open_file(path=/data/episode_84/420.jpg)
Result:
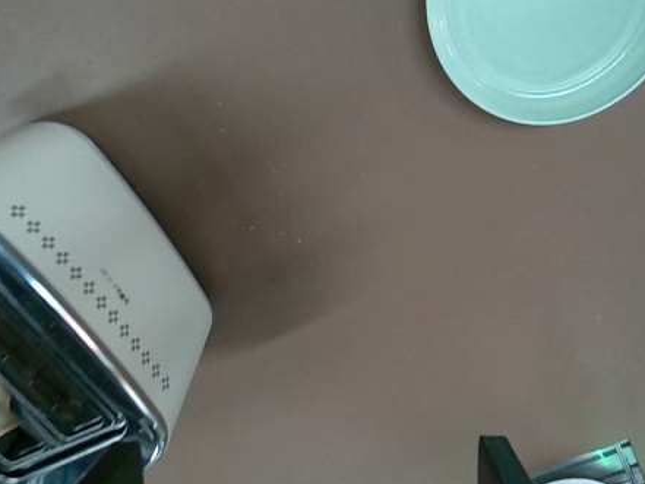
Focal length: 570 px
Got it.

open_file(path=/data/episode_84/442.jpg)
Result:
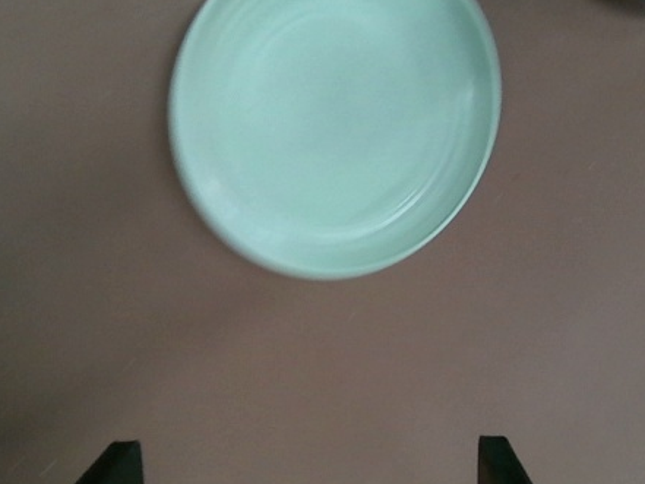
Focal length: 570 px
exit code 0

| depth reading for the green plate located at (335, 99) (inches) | 13.8 |
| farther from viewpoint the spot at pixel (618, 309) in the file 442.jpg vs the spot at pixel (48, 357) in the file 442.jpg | spot at pixel (618, 309) in the file 442.jpg |
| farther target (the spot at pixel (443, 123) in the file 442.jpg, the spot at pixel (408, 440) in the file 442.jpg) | spot at pixel (408, 440) in the file 442.jpg |
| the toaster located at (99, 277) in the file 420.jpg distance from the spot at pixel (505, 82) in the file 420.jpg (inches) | 13.6 |
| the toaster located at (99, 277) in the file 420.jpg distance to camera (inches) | 16.1 |
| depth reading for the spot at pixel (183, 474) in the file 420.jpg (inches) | 26.9 |
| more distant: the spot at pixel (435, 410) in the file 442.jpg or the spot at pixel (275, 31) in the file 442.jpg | spot at pixel (435, 410) in the file 442.jpg |
